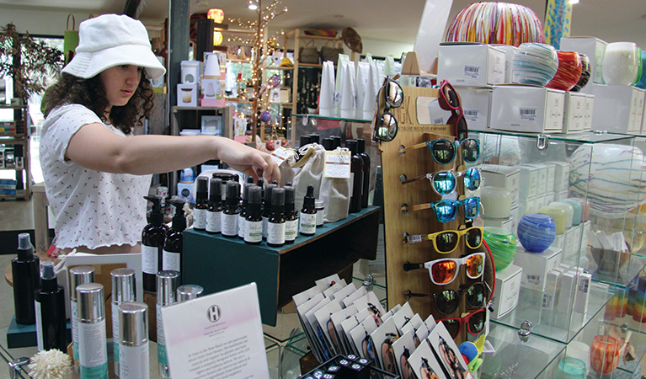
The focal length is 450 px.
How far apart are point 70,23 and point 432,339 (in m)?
10.8

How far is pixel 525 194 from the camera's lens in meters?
1.68

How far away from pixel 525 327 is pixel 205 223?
3.74ft

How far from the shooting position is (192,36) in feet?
28.8

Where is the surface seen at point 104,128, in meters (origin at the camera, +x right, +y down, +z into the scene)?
(-0.70, -0.19, 1.44)

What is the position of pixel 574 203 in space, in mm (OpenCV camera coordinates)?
(898, 50, 1610)

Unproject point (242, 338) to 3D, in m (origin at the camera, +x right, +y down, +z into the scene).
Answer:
(-0.16, 0.29, 0.88)

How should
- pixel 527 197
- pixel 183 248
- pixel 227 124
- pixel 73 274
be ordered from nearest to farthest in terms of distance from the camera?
pixel 73 274 < pixel 183 248 < pixel 527 197 < pixel 227 124

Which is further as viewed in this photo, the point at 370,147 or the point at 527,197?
the point at 370,147

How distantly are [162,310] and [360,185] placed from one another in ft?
3.16

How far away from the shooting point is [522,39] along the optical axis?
72.0 inches

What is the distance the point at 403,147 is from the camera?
4.78 feet

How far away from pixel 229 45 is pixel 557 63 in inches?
334

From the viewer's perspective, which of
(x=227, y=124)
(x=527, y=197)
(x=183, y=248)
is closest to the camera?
(x=183, y=248)

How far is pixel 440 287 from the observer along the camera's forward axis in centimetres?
151

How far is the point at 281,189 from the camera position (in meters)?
1.18

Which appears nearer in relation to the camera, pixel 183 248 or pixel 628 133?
pixel 183 248

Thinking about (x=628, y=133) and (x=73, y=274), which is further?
(x=628, y=133)

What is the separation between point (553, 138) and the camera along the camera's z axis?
1476 millimetres

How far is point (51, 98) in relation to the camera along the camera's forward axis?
1644 millimetres

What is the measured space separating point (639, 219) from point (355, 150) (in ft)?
5.09

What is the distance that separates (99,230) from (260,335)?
3.50ft

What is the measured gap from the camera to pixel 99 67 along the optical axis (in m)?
1.54
